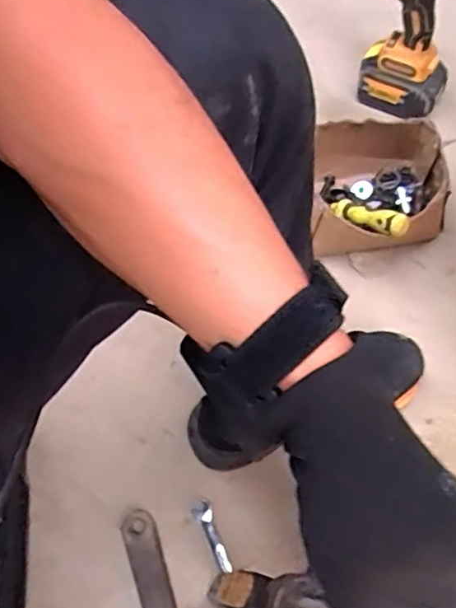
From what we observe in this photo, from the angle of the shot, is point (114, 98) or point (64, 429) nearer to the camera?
point (114, 98)

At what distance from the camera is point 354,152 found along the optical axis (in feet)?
2.764

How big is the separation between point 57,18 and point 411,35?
27.92 inches

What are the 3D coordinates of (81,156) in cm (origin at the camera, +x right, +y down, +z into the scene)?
(-5.5, -5.6, 23.3)

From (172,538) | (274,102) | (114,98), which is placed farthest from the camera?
(172,538)

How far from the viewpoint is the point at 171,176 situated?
23.4 cm

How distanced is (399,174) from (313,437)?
67.7cm

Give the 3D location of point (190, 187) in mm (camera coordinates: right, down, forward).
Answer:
(-14, -45, 235)

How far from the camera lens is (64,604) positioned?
0.624m

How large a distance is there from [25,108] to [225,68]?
102mm

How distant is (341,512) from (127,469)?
1.591ft

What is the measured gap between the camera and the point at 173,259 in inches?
9.40

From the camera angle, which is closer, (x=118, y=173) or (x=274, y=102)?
(x=118, y=173)

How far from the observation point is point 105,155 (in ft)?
0.759

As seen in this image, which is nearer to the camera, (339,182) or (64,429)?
(64,429)

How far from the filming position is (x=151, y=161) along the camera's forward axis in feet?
0.762

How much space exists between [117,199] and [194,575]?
0.506m

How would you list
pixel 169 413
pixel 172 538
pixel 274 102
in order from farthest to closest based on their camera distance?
pixel 169 413 > pixel 172 538 > pixel 274 102

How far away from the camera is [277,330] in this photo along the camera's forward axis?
232mm

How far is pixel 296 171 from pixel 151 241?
0.174 meters

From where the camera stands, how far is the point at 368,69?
87.4 centimetres

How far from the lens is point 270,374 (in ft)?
0.778

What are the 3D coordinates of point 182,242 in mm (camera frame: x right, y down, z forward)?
(-17, -24, 237)
